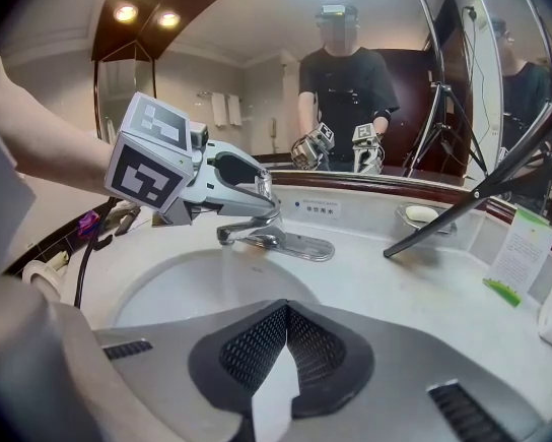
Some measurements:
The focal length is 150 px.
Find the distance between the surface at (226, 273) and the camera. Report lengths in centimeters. 29.7 cm
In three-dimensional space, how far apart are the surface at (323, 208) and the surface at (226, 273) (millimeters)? 251 mm
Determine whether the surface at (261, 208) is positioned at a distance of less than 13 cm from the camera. No
